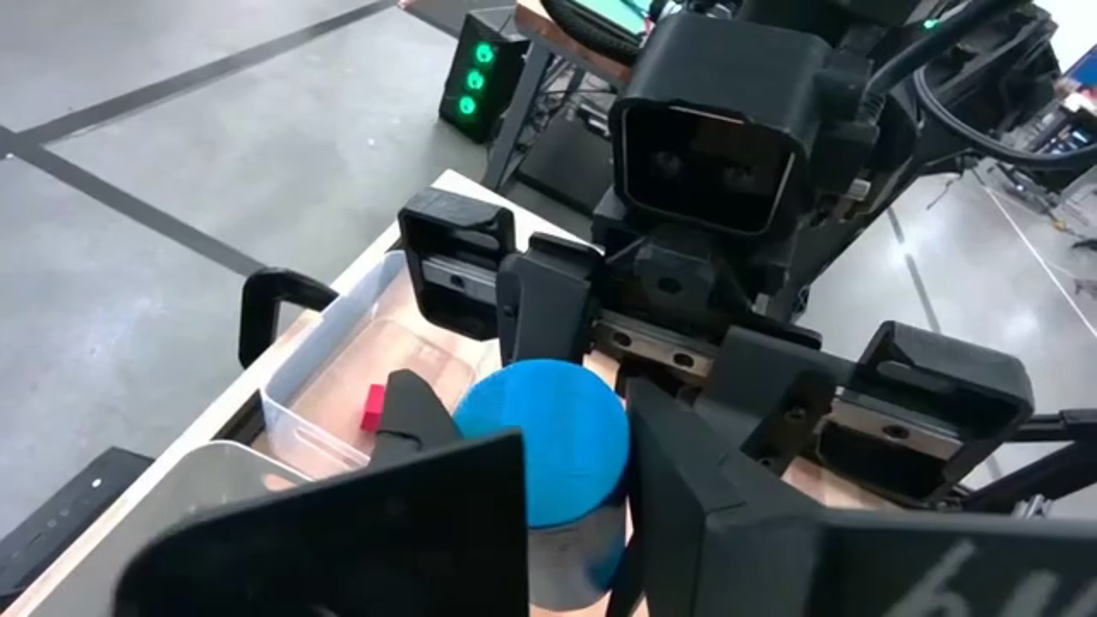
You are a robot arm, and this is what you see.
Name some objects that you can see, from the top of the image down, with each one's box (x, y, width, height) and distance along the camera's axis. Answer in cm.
clear plastic bin: [261, 252, 238, 226], 45.7 cm
red block: [360, 384, 26, 50], 45.0 cm

